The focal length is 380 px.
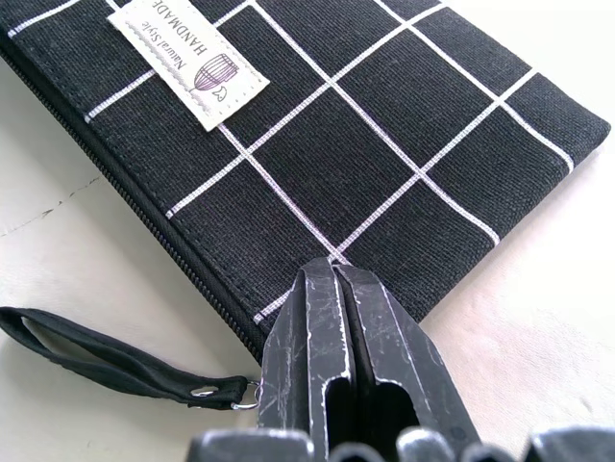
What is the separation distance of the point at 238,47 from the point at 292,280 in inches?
3.22

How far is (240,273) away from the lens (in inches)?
4.12

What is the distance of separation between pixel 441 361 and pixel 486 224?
61 mm

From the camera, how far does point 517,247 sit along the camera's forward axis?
125mm

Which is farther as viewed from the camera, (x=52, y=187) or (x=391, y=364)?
(x=52, y=187)

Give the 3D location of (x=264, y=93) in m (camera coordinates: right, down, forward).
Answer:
(-0.013, -0.045, 0.123)

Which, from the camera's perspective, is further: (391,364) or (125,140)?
(125,140)

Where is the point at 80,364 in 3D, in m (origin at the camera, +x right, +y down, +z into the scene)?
(-0.067, 0.039, 0.111)

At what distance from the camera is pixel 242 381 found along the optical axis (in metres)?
0.108

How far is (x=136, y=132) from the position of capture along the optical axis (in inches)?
4.61

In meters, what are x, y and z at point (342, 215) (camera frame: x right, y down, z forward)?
(0.011, -0.005, 0.112)

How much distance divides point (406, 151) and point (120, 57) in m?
0.099

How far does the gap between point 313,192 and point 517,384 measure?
0.270 feet

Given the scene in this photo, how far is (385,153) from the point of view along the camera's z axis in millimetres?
118

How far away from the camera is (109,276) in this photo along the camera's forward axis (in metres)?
0.121

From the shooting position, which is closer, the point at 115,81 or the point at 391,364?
the point at 391,364

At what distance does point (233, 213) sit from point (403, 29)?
3.53 inches

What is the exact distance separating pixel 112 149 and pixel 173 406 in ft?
0.259

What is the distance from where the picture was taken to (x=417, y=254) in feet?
0.354

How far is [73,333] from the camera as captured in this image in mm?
112

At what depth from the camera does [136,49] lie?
4.95 inches
